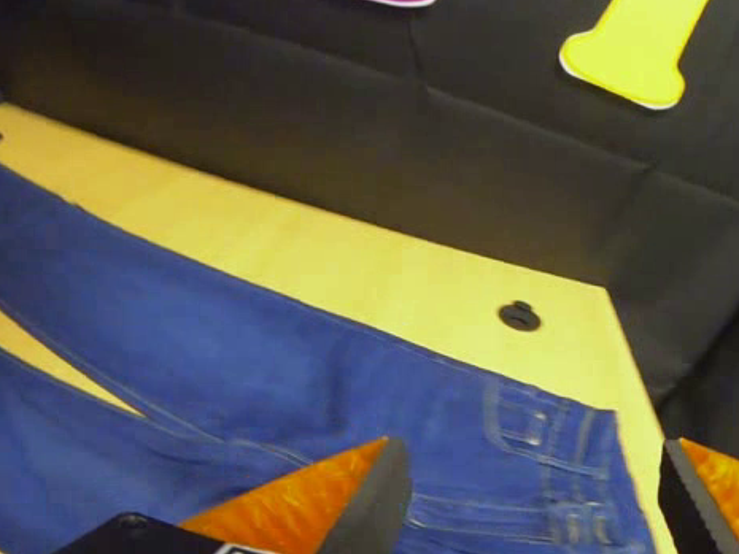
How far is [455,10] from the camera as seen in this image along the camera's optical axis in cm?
41.7

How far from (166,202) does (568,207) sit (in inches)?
18.66

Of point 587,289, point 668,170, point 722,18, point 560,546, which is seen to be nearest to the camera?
point 560,546

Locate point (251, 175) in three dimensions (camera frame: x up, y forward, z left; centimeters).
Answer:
(13.4, 60.3, 14.9)

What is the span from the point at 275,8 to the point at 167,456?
1.496ft

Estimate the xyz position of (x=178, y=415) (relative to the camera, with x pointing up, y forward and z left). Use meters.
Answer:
(-0.113, 0.339, 0.144)

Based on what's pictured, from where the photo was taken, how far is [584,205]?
21.39 inches

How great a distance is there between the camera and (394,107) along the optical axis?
50.0 cm

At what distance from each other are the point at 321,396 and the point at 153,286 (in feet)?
0.630

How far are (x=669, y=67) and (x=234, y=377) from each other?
1.717 ft

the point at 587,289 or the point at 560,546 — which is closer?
the point at 560,546

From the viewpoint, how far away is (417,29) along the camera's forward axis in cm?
43.7

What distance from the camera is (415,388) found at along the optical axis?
418 mm

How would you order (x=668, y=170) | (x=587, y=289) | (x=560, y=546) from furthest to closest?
(x=587, y=289) → (x=668, y=170) → (x=560, y=546)

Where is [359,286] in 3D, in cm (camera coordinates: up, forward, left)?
(-1.2, 53.6, 1.1)

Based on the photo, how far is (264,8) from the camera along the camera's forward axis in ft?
1.471

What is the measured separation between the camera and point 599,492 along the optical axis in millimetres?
326

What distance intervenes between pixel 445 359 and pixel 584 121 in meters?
0.311

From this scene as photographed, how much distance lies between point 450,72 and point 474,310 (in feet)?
0.942

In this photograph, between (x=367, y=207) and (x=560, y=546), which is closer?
(x=560, y=546)

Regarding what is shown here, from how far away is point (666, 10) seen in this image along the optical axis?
36.8 centimetres

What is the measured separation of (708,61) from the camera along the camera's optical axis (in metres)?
0.395
